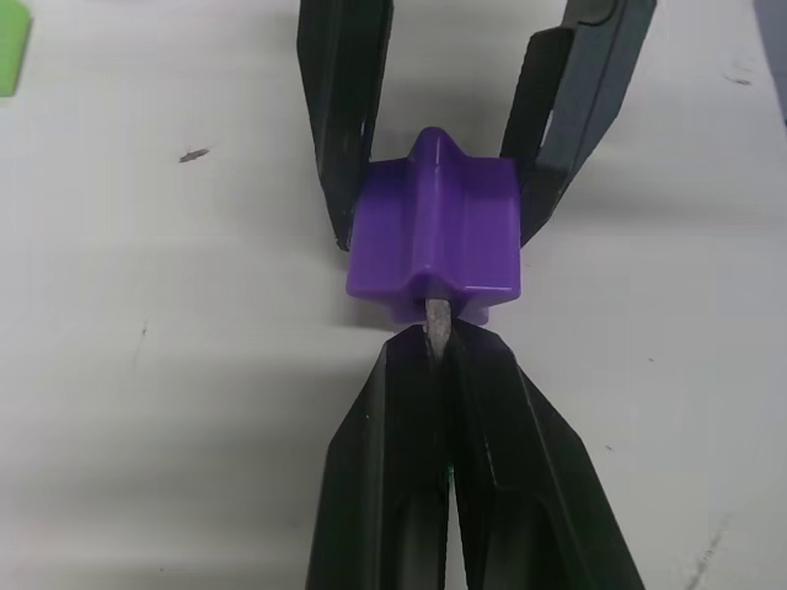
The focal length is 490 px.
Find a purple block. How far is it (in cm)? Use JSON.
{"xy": [435, 226], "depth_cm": 8.3}
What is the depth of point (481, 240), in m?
0.088
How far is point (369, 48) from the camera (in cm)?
8.2
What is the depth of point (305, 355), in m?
0.112
